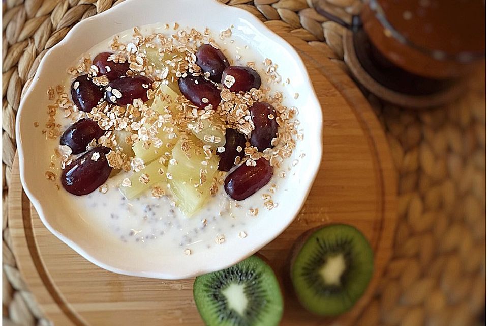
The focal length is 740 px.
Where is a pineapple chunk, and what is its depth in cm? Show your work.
Pixel: (191, 175)
Edges: (189, 216), (192, 137)
Size in the image = sqrt((192 - 189)^2 + (216 - 137)^2) = 79 px
True size ≈ 4.0 cm
Distance from the camera = focal length * true size / size in the image = 740 * 4.0 / 79 = 37.5 cm
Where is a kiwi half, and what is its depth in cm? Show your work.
Pixel: (332, 269)
Edges: (312, 311), (352, 227)
Size in the image = sqrt((352 - 312)^2 + (311 - 227)^2) = 93 px
True size ≈ 5.0 cm
Distance from the camera = focal length * true size / size in the image = 740 * 5.0 / 93 = 39.8 cm
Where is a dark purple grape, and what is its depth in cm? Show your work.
Pixel: (87, 172)
Edges: (66, 189), (110, 151)
Size in the image = sqrt((110 - 66)^2 + (189 - 151)^2) = 58 px
True size ≈ 3.0 cm
Distance from the camera = focal length * true size / size in the image = 740 * 3.0 / 58 = 38.3 cm
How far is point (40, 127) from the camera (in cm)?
38.9
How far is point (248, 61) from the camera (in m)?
0.397
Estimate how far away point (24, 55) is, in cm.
42.2
